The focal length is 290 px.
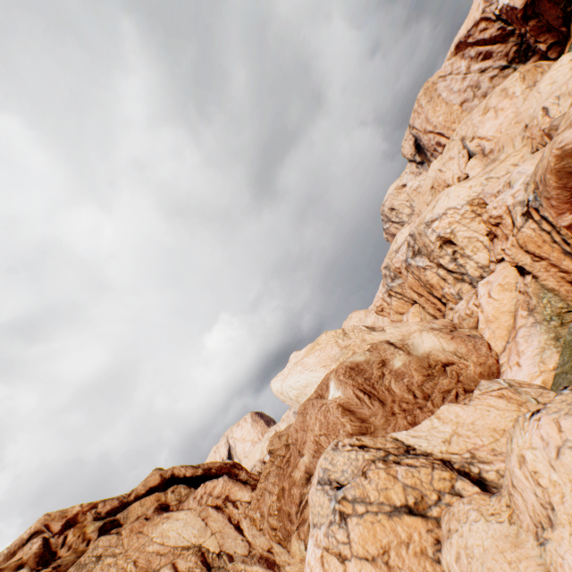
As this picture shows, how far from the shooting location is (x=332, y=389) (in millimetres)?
23531

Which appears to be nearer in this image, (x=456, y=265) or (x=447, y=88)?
(x=456, y=265)

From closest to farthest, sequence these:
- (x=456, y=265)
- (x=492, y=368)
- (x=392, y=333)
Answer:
(x=492, y=368), (x=392, y=333), (x=456, y=265)

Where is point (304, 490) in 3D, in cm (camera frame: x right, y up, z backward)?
(136, -1521, -2130)

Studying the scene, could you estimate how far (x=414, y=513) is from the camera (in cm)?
1505

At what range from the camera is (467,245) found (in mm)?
38188

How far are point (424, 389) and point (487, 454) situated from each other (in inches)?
232

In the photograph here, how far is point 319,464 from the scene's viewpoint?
2002cm

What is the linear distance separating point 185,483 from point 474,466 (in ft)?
94.5

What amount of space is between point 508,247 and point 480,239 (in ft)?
48.7

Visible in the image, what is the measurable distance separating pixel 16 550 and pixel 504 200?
4847 centimetres

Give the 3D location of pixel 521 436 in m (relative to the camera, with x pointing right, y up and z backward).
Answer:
(8.89, -5.69, -10.80)

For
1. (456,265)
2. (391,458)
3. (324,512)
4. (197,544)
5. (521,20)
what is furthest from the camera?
(521,20)

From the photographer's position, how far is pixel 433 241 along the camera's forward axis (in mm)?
41406

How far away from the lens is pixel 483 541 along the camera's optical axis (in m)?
11.3

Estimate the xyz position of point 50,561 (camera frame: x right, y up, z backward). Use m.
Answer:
(-17.91, -20.97, -21.75)

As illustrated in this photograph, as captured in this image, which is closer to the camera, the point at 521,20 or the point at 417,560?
the point at 417,560

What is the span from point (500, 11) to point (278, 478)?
80.6 meters

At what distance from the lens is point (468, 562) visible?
1173 centimetres

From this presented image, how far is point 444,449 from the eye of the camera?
61.2 feet

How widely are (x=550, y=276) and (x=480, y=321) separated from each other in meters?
8.42

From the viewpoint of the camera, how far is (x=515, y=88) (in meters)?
41.8

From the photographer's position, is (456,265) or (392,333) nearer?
(392,333)
